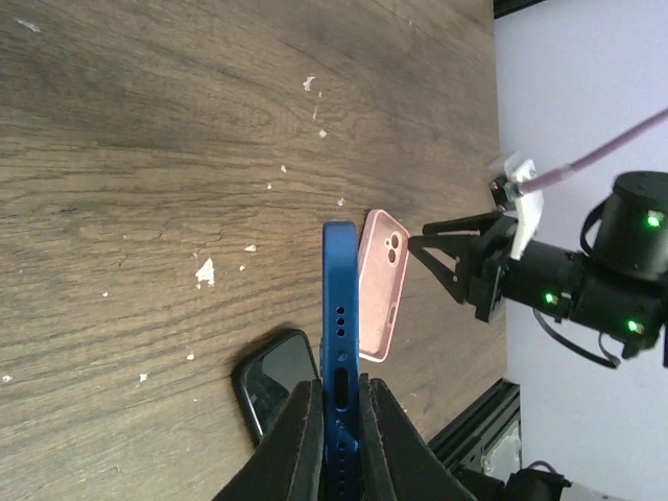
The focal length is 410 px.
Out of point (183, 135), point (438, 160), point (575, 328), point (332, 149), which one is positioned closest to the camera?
point (183, 135)

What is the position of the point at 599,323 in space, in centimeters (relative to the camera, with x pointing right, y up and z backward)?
(20.1, -5.3, -31.1)

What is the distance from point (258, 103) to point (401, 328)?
29.4 centimetres

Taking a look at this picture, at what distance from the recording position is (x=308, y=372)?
1.143 feet

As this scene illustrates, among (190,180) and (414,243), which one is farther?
(414,243)

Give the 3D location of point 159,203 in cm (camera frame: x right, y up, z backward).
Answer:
(-11.5, 3.3, -26.2)

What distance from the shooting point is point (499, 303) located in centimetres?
35.8

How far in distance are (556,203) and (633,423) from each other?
0.401 m

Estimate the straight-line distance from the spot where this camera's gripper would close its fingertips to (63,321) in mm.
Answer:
196

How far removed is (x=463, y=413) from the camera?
0.626m

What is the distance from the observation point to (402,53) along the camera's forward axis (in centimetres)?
49.1

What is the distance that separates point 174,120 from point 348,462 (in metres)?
0.255

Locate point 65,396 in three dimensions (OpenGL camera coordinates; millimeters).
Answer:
(-149, -77, -220)

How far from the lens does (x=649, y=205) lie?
25.8 centimetres

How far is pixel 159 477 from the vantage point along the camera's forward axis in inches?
10.20

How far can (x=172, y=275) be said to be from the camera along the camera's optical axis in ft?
0.881

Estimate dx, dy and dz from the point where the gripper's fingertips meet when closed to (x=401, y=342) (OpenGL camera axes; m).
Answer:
(0.074, -0.070, -0.386)

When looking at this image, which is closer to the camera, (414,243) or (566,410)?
(414,243)

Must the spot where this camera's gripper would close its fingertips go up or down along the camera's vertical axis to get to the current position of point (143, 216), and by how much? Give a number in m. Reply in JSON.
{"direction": "up", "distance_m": 0.058}

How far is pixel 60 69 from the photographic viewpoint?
22.0cm

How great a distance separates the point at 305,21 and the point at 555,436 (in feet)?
2.706

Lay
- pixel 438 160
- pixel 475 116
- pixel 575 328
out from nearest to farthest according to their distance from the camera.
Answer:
pixel 438 160
pixel 475 116
pixel 575 328

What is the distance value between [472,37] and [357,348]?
28.02 inches

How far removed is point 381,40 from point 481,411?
0.585 meters

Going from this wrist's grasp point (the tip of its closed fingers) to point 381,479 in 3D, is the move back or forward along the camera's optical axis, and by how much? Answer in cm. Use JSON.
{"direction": "back", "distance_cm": 4.0}

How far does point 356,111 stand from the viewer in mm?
421

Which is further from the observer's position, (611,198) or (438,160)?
(438,160)
